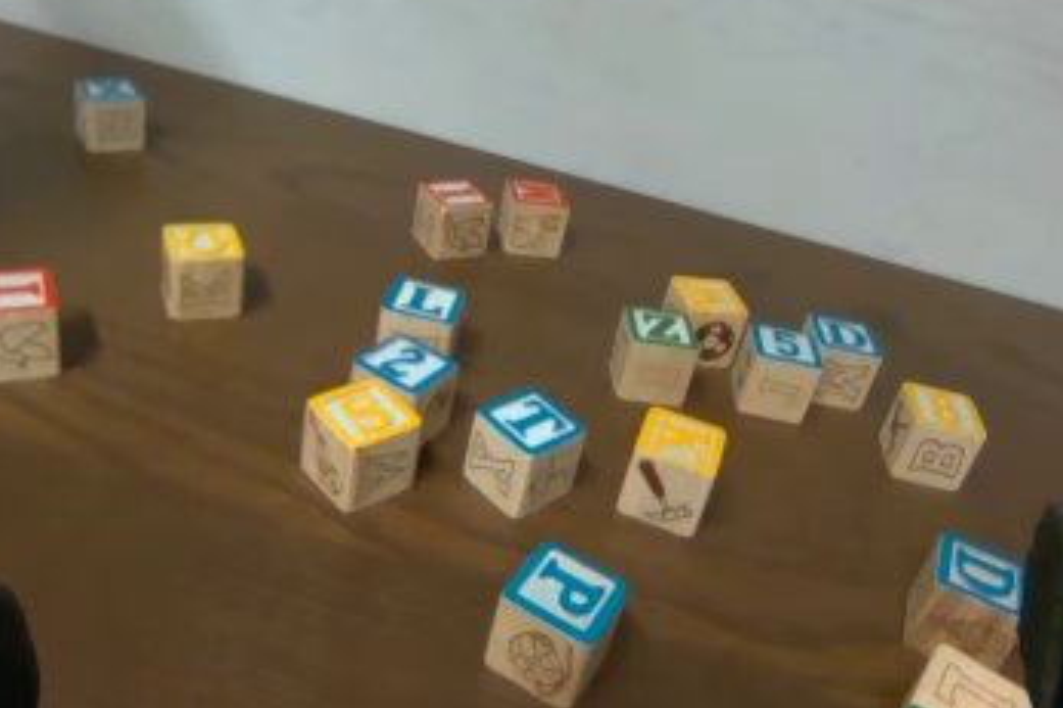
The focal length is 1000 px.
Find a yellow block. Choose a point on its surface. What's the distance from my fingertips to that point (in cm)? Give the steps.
Where the fingertips would meet: pixel (515, 671), depth ≈ 9.5 cm
Yellow block: pixel (681, 442), depth ≈ 36.1 cm
Forward = object depth − fingertip depth = 36.1 − 9.5 = 26.6 cm
Right of the fingertips ≈ 6.0 cm
Down from the fingertips ≈ 1.5 cm
Straight-line distance = √(forward² + right² + down²) = √(26.6² + 6.0² + 1.5²) = 27.3 cm
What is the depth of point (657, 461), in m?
0.35
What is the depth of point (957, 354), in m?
0.53
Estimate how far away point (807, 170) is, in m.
0.60
